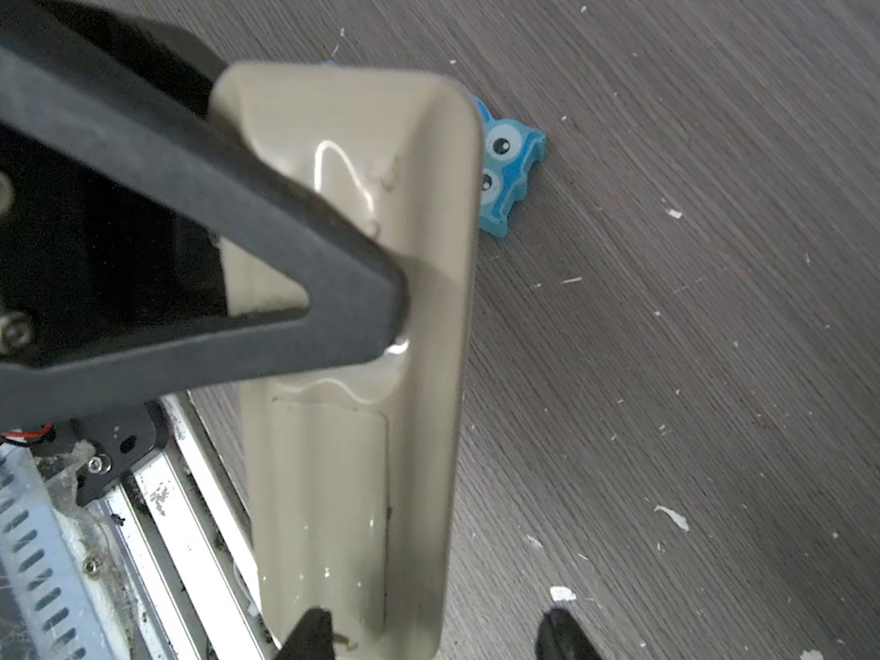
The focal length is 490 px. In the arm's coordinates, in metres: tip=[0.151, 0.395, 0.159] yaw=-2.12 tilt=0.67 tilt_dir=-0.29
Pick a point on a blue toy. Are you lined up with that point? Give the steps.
Blue toy: at (509, 167)
Going straight down, the gripper lands at: (449, 604)
Offset right in the picture ≈ 0.013 m
Offset up in the picture ≈ 0.158 m
Picture right, in the arm's axes = (cos(yaw), sin(yaw)) = (cos(-2.12), sin(-2.12)) = (-0.522, -0.853)
Picture up, in the arm's axes = (-sin(yaw), cos(yaw)) = (0.853, -0.522)
Move = offset right × picture right + offset up × picture up = 0.013 × (-0.522, -0.853) + 0.158 × (0.853, -0.522) = (0.128, -0.094) m
Goal = tip + move = (0.151, 0.395) + (0.128, -0.094) = (0.279, 0.301) m
Distance to move = √(0.128² + (-0.094)²) = 0.159 m
Lined up (within 0.02 m)? 0.159 ≥ 0.02, so no
